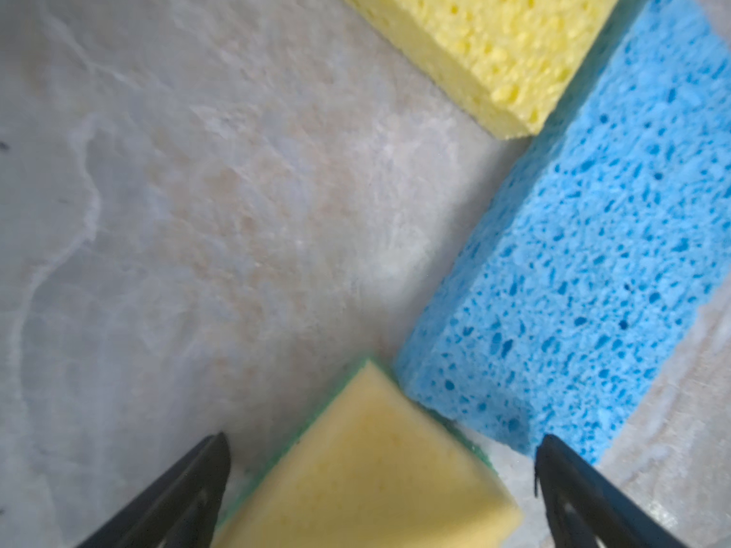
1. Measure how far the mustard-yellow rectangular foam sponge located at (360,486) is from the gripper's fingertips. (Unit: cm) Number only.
1.2
